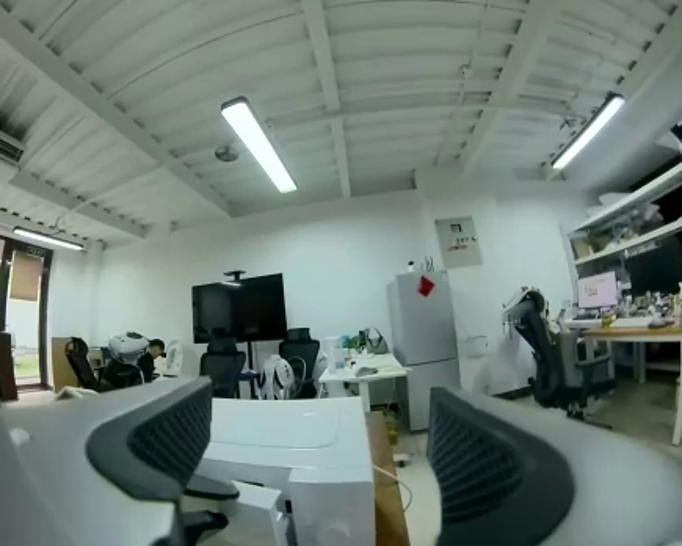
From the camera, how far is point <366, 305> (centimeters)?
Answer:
273.5 cm
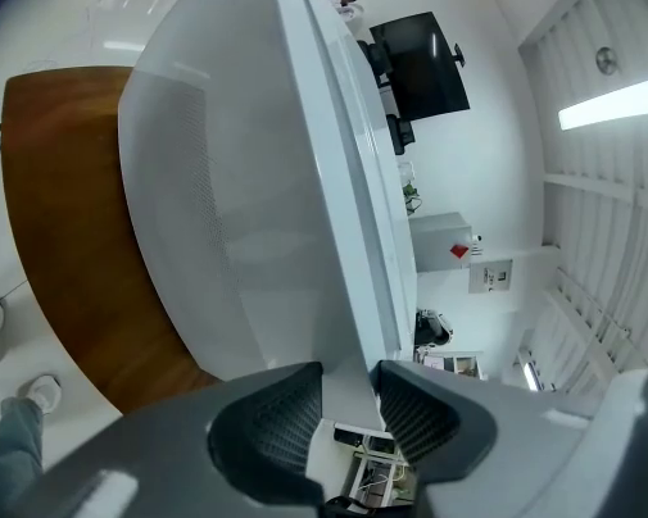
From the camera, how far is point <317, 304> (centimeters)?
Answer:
8.1 cm
